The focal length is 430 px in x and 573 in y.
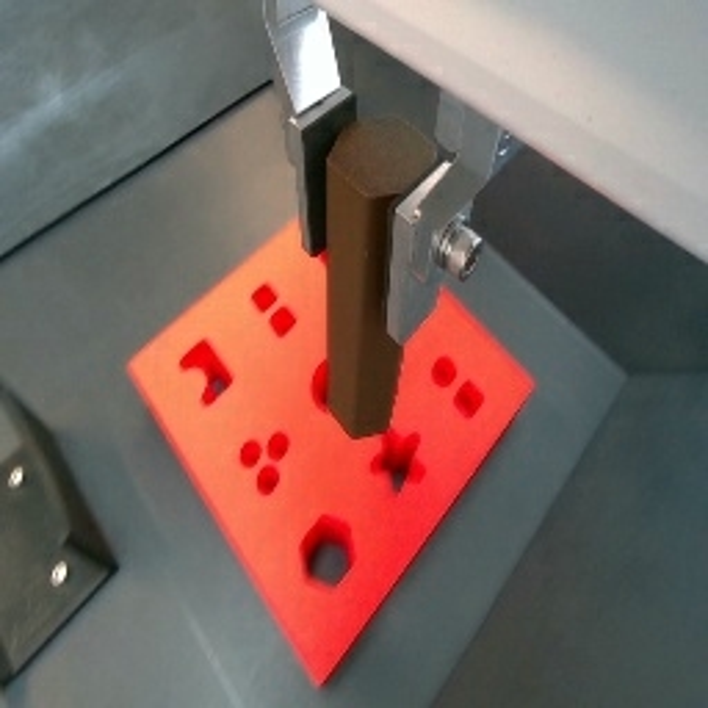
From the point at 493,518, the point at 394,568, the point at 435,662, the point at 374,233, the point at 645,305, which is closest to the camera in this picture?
the point at 374,233

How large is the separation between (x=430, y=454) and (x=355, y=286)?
196 millimetres

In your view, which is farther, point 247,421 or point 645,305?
point 645,305

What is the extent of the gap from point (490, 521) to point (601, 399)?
0.146 m

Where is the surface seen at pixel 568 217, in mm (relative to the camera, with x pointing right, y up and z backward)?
(206, 95, -397)

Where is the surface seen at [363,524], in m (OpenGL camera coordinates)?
(0.012, -0.088, -0.296)

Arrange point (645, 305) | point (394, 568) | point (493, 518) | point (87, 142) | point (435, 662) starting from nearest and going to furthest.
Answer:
point (394, 568) < point (435, 662) < point (493, 518) < point (645, 305) < point (87, 142)

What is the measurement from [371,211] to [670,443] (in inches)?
12.90

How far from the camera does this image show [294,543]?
11.40 inches

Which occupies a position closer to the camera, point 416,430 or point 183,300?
point 416,430

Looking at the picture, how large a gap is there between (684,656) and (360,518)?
0.622ft

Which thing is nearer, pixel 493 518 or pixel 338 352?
pixel 338 352

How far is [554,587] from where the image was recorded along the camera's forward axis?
302 mm

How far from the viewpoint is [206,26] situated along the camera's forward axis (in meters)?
0.518

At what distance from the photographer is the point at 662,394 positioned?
14.47 inches

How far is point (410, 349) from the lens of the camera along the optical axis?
13.87 inches

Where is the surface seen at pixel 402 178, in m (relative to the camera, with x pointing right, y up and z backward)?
(0.017, 0.039, -0.126)

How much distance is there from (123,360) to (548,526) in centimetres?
38.4

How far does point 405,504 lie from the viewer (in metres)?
0.302

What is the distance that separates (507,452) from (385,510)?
13.5 centimetres

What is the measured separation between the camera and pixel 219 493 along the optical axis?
0.301 meters

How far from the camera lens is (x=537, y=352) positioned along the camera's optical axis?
1.356 ft

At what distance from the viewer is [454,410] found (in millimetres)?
332
